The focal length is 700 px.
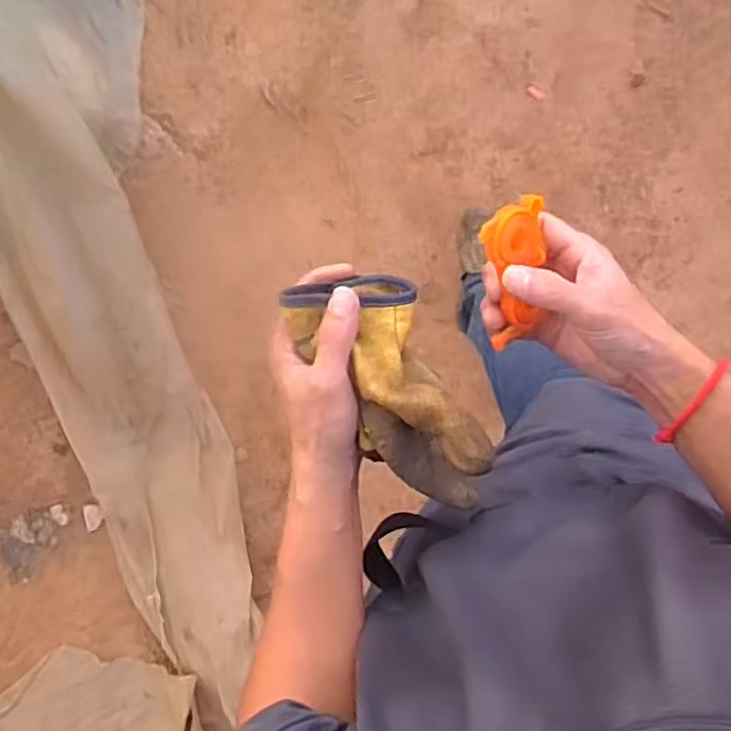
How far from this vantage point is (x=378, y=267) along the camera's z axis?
1.411 metres

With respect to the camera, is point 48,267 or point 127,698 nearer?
point 48,267

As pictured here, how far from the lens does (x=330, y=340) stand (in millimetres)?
425

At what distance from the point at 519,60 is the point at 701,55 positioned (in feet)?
1.145

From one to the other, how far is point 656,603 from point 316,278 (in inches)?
10.47

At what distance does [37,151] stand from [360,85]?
626mm

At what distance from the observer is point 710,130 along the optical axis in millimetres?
1358

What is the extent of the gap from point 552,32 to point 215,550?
1216 millimetres

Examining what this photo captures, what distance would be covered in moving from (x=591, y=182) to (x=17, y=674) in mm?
1538

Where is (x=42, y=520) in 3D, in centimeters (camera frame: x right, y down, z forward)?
(-66.6, 32.1, 146.8)

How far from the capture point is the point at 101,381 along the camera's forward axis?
1.396m

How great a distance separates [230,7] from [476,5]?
50.0 cm

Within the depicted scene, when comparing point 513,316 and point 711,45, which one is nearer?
point 513,316

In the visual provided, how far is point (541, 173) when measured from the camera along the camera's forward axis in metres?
1.400

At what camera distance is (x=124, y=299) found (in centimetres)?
136.8

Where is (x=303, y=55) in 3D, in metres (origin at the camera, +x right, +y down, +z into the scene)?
(-0.126, -0.633, 1.447)

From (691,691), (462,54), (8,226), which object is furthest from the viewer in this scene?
(462,54)

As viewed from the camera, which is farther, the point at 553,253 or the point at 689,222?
the point at 689,222

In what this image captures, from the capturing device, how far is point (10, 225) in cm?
125.9

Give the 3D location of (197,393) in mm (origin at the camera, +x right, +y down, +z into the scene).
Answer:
(-338, 57, 1423)

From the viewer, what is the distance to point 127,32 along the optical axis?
1398 millimetres

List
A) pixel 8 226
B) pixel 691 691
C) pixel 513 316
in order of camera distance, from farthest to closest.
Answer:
pixel 8 226 → pixel 513 316 → pixel 691 691

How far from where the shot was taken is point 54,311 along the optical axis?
1.338m
